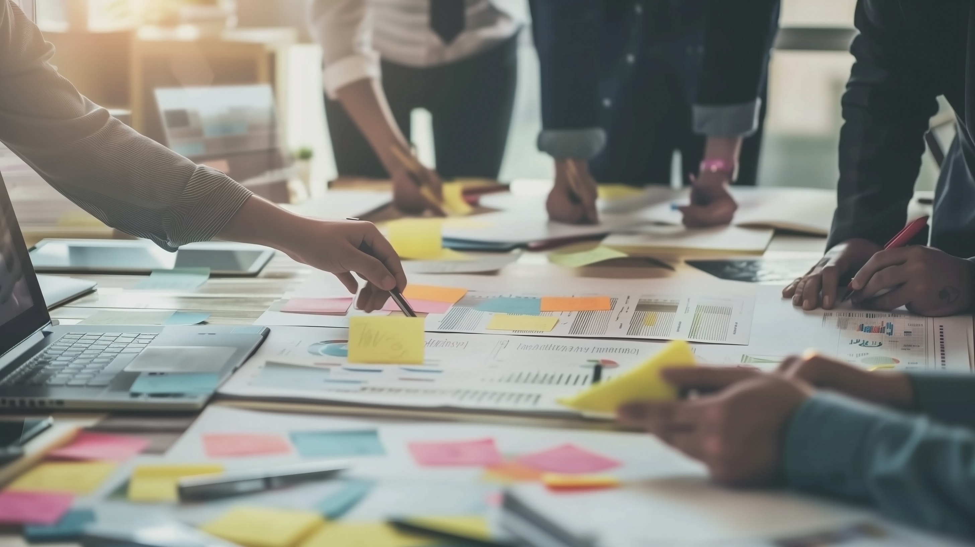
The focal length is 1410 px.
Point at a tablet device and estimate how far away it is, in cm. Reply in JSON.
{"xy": [145, 257], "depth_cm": 154.6}
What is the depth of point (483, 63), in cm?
205.4
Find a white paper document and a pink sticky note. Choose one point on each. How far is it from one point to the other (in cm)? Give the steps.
White paper document: at (625, 299), depth ≈ 136.5 cm
Pink sticky note: at (569, 460), depth ≈ 98.9 cm
Gap across the image ≈ 13.1 cm
Depth gap = 136.5 - 98.9 = 37.6 cm
Distance = sqrt(gap across the image^2 + depth gap^2) = sqrt(13.1^2 + 37.6^2) = 39.8 cm
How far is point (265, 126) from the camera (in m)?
1.956
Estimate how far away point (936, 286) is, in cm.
129.0
